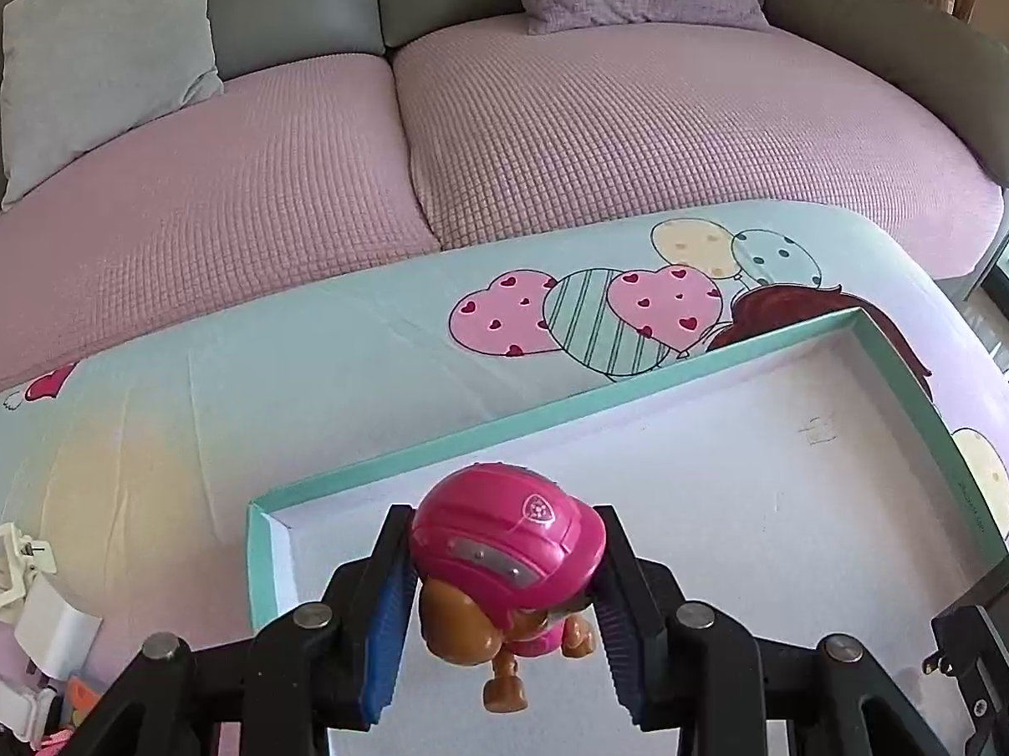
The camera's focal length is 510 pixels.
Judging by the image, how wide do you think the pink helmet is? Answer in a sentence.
The real width of the pink helmet is roughly 3.5 centimeters.

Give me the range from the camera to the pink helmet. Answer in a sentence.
The image puts the pink helmet at a depth of 9.1 centimeters.

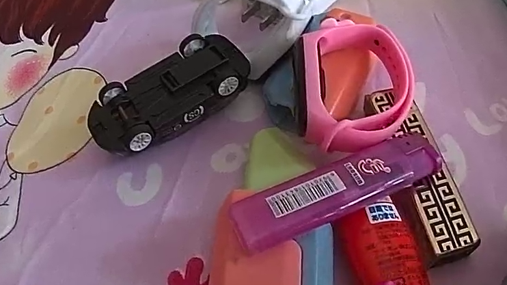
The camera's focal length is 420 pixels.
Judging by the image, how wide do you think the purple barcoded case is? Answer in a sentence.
The real width of the purple barcoded case is roughly 1.8 centimeters.

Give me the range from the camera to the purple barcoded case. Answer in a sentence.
The image puts the purple barcoded case at a depth of 13.5 centimeters.

